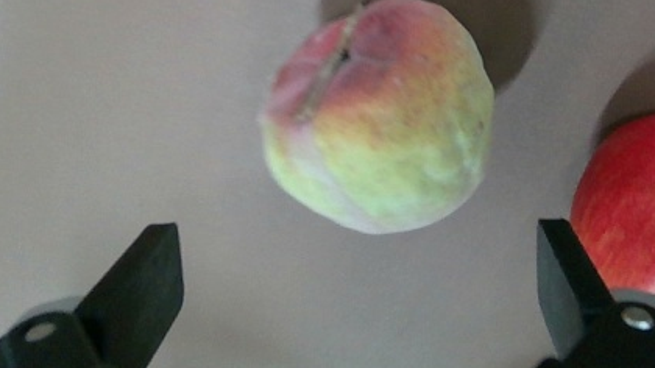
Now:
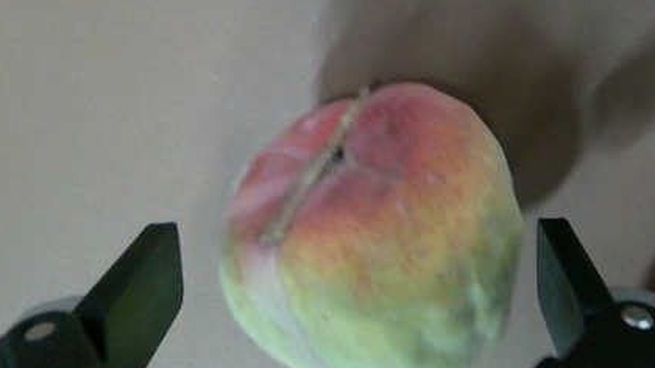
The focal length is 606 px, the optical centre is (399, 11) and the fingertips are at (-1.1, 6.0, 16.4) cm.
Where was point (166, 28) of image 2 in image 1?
out of view
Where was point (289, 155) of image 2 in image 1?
[306, 62]
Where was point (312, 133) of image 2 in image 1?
[322, 43]
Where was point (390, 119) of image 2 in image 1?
[382, 22]
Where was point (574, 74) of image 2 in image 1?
out of view
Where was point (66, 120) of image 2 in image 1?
[108, 71]
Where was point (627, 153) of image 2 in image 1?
[572, 32]
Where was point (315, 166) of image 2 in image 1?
[329, 65]
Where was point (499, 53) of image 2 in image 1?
out of view
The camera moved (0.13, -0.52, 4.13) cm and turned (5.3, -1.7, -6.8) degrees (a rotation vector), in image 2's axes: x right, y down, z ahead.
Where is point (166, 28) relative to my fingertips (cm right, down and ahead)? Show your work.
In image 1: out of view, so can't triangulate
Depth by eye ~ 19.4 cm
Right of the camera = (x - centre x) * depth / focal length = (166 - 399) * 19.4 / 606 = -7.5 cm
Down from the camera = (y - centre y) * depth / focal length = (28 - 11) * 19.4 / 606 = 0.5 cm
From the fingertips = (right, down, depth) - fingertips = (-7.5, 0.5, 19.4) - (-1.1, 6.0, 16.4) = (-6.4, -5.5, 3.0) cm
Would the fingertips close on that exact spot? no
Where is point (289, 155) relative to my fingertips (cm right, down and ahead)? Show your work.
In image 1: (306, 62)
Lens distortion: small
Without the rotation = (306, 62) rotated by (-5.3, 1.7, 6.8) degrees = (315, 108)
Disparity in y = 108 - 155 = -47 px
Pixels from centre = 108 - 11 = 97 px
Depth = (focal length * move down - pixels from centre * move ahead) / disparity = (606 * (-0.52) - 97 * 4.13) / (-47) = (-315.12 - 400.61) / (-47) = -715.73 / (-47) = 15.2 cm
Right of the camera = (x - centre x) * depth / focal length = (289 - 399) * 15.2 / 606 = -2.8 cm
Down from the camera = (y - centre y) * depth / focal length = (155 - 11) * 15.2 / 606 = 3.6 cm
From the fingertips = (right, down, depth) - fingertips = (-2.8, 3.6, 15.2) - (-1.1, 6.0, 16.4) = (-1.7, -2.4, -1.2) cm
Would the fingertips close on that exact spot? no
